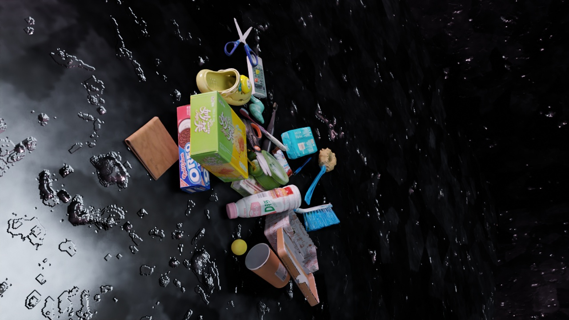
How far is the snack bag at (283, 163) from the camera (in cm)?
127.2
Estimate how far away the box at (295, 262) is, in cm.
107.9
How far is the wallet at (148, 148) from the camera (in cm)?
93.8
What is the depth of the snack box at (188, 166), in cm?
98.5
